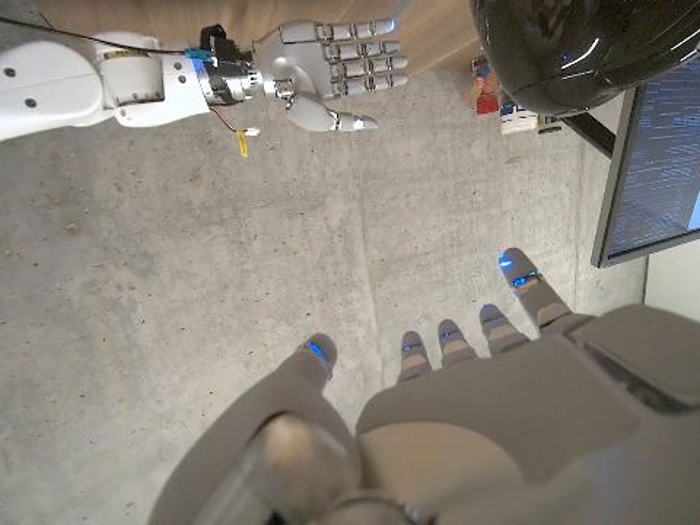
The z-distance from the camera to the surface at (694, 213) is 25.2 inches.
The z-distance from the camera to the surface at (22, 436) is 32.3 inches.
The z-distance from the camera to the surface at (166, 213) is 33.9 inches.
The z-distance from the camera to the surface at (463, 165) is 45.7 inches.
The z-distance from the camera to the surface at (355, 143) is 39.7 inches.
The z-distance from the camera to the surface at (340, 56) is 17.5 inches.
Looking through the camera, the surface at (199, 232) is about 35.0 inches away.
